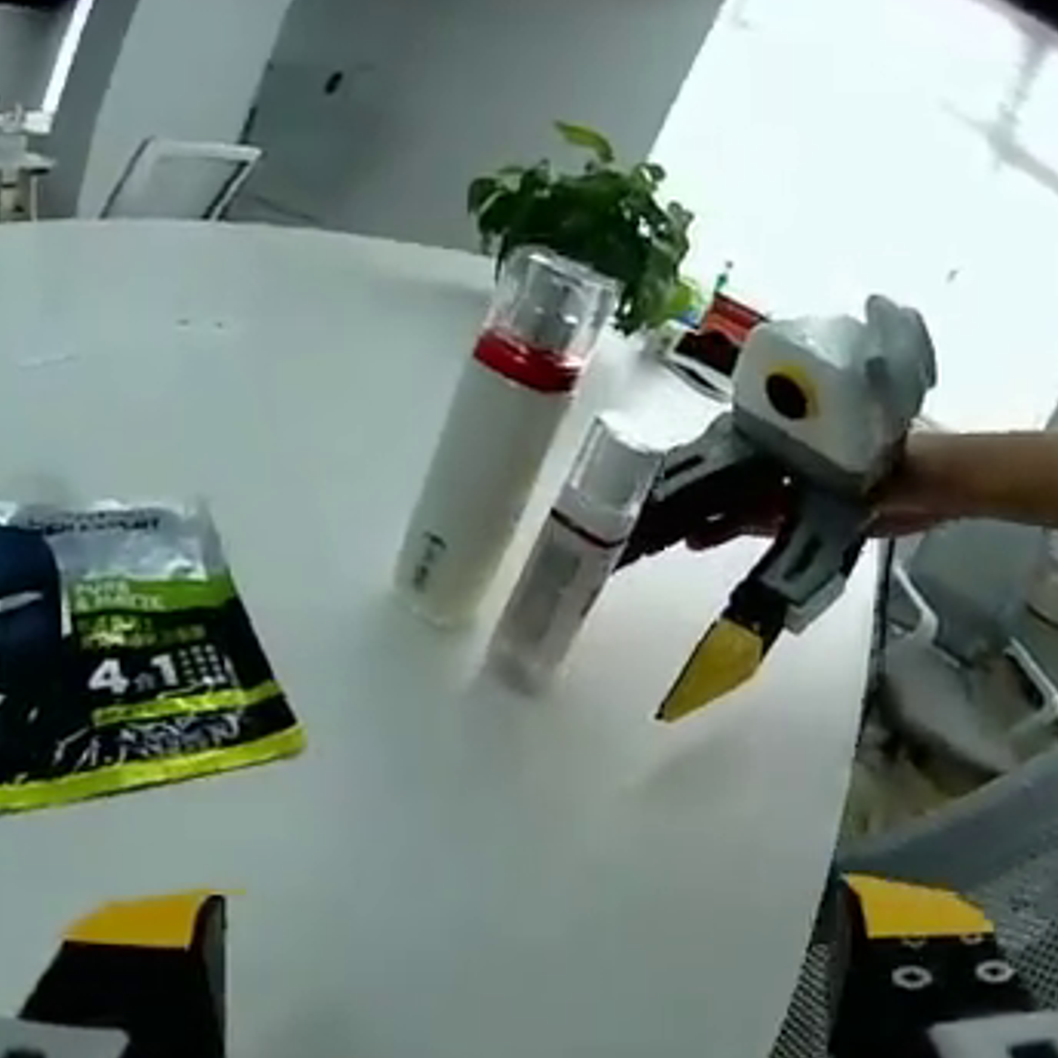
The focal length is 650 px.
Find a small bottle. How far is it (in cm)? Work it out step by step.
Location: (588, 524)
Edge pixels: (539, 541), (609, 574)
Apparent span = sqrt((609 - 539)**2 + (574 - 541)**2) = 77 px
Real span ~ 2.9 cm
Distance from the camera = focal length * real span / apparent span = 650 * 2.9 / 77 = 24.5 cm
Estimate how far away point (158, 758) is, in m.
0.184
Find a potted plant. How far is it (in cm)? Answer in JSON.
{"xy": [601, 213], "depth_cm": 83.5}
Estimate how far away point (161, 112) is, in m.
1.766
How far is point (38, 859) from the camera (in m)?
0.138
